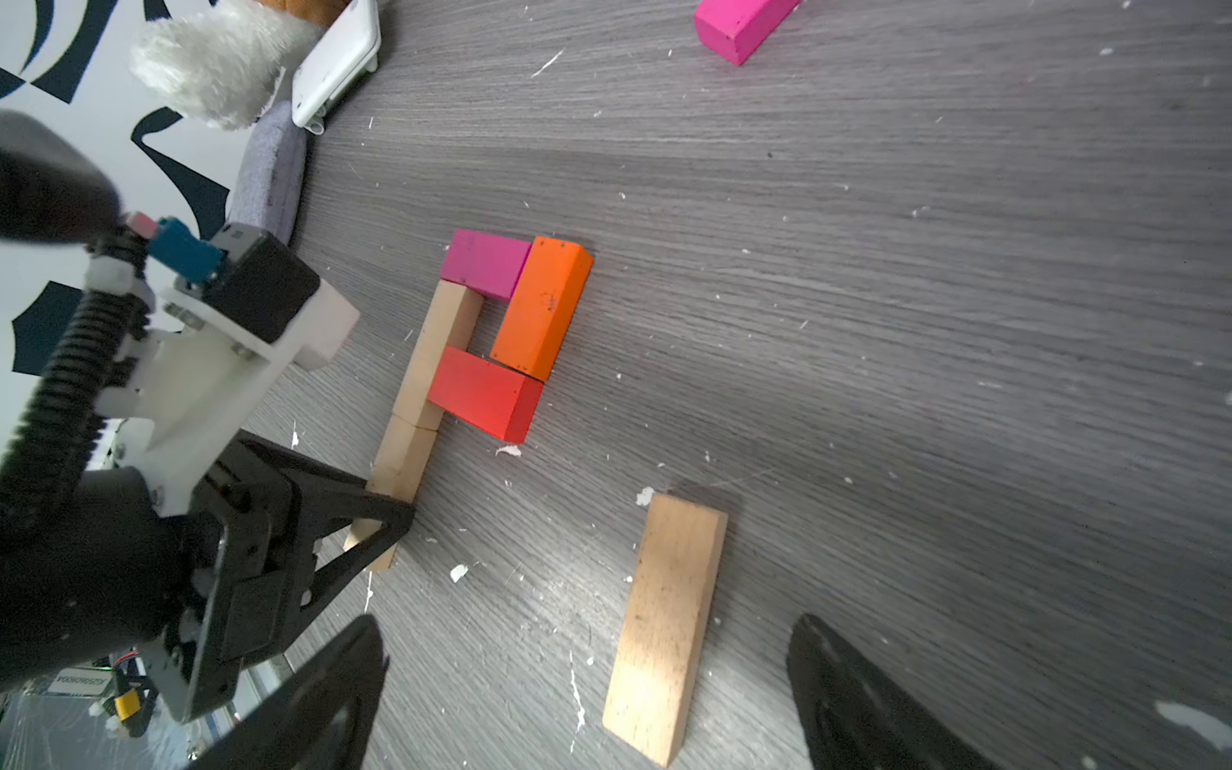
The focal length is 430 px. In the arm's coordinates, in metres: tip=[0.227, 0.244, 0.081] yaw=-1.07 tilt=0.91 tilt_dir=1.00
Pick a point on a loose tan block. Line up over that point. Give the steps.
Loose tan block: at (666, 627)
Where the gripper would land: (684, 602)
Error right in the picture ≈ -0.007 m
Error up in the picture ≈ -0.008 m
Picture right, in the arm's axes = (cos(yaw), sin(yaw)) = (cos(-1.07), sin(-1.07)) = (0.480, -0.877)
Picture up, in the arm's axes = (-sin(yaw), cos(yaw)) = (0.877, 0.480)
Move = error right × picture right + error up × picture up = -0.007 × (0.480, -0.877) + (-0.008) × (0.877, 0.480) = (-0.010, 0.002) m
Goal = tip + move = (0.227, 0.244) + (-0.010, 0.002) = (0.217, 0.246) m
Distance to move = √((-0.010)² + 0.002²) = 0.010 m
Lined up before the move (within 0.02 m)? 0.010 < 0.02, so yes
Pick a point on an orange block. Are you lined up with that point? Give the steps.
Orange block: at (541, 306)
Where the gripper would land: (684, 602)
Error right in the picture ≈ -0.061 m
Error up in the picture ≈ 0.112 m
Picture right, in the arm's axes = (cos(yaw), sin(yaw)) = (cos(-1.07), sin(-1.07)) = (0.480, -0.877)
Picture up, in the arm's axes = (-sin(yaw), cos(yaw)) = (0.877, 0.480)
Move = error right × picture right + error up × picture up = -0.061 × (0.480, -0.877) + 0.112 × (0.877, 0.480) = (0.069, 0.107) m
Goal = tip + move = (0.227, 0.244) + (0.069, 0.107) = (0.296, 0.351) m
Distance to move = √(0.069² + 0.107²) = 0.127 m
Lined up (within 0.02 m)? 0.127 ≥ 0.02, so no
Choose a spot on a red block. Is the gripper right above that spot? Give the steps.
Red block: at (486, 394)
Where the gripper would land: (684, 602)
Error right in the picture ≈ -0.093 m
Error up in the picture ≈ 0.078 m
Picture right, in the arm's axes = (cos(yaw), sin(yaw)) = (cos(-1.07), sin(-1.07)) = (0.480, -0.877)
Picture up, in the arm's axes = (-sin(yaw), cos(yaw)) = (0.877, 0.480)
Move = error right × picture right + error up × picture up = -0.093 × (0.480, -0.877) + 0.078 × (0.877, 0.480) = (0.024, 0.119) m
Goal = tip + move = (0.227, 0.244) + (0.024, 0.119) = (0.251, 0.363) m
Distance to move = √(0.024² + 0.119²) = 0.121 m
Lined up (within 0.02 m)? 0.121 ≥ 0.02, so no
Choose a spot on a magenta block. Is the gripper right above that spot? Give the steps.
Magenta block: at (486, 263)
Where the gripper would land: (684, 602)
Error right in the picture ≈ -0.098 m
Error up in the picture ≈ 0.145 m
Picture right, in the arm's axes = (cos(yaw), sin(yaw)) = (cos(-1.07), sin(-1.07)) = (0.480, -0.877)
Picture up, in the arm's axes = (-sin(yaw), cos(yaw)) = (0.877, 0.480)
Move = error right × picture right + error up × picture up = -0.098 × (0.480, -0.877) + 0.145 × (0.877, 0.480) = (0.080, 0.156) m
Goal = tip + move = (0.227, 0.244) + (0.080, 0.156) = (0.307, 0.400) m
Distance to move = √(0.080² + 0.156²) = 0.175 m
Lined up (within 0.02 m)? 0.175 ≥ 0.02, so no
